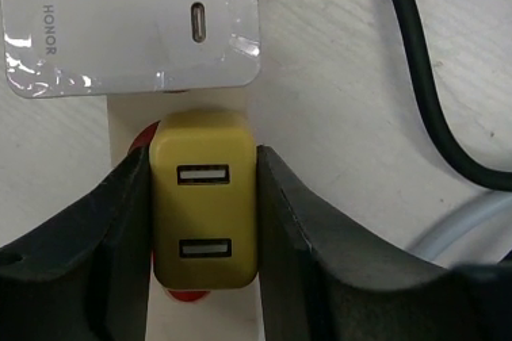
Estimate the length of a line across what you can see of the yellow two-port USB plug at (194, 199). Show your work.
Real size ≈ 2.4 cm
Edges: (153, 201), (255, 198)
Apparent size = √((255 − 153)² + (201 − 198)²) = 102 px
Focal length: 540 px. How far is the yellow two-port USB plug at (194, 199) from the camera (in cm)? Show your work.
Distance = focal length × real size ÷ apparent size = 540 × 2.4 ÷ 102 = 12.7 cm
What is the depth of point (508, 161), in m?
0.191
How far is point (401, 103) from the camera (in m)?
0.193
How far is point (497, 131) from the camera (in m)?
0.190
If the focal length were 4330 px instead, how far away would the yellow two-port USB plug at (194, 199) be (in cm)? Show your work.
Distance = focal length × real size ÷ apparent size = 4330 × 2.4 ÷ 102 = 101.9 cm
